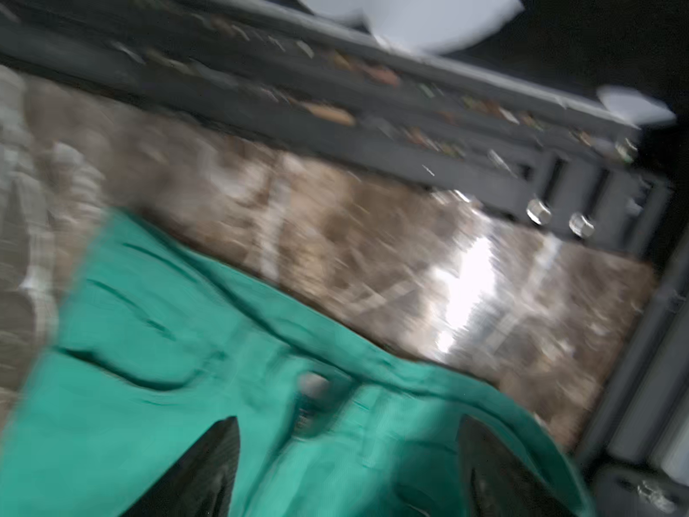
I'd like the distance from the camera to the point at (497, 356). Use cm. It's about 19.0 centimeters away.
Give me the depth of the frame rail @ (427, 147). Use cm. About 19.0 centimeters.
Depth to the point at (666, 41), please. Use cm. Close to 13.9 centimeters.
From where this photo was taken, how far away is the point at (164, 350) in cm? Its depth is about 19.9 centimeters.
Estimate the true distance between the frame rail @ (427, 147) and the point at (315, 237). Use cm. Approximately 9.1 centimeters.
What's the distance to the point at (180, 342) from the camera position in cm? It's about 19.7 centimeters away.
Range to the point at (653, 423) in cm? 19.1 centimeters or so.
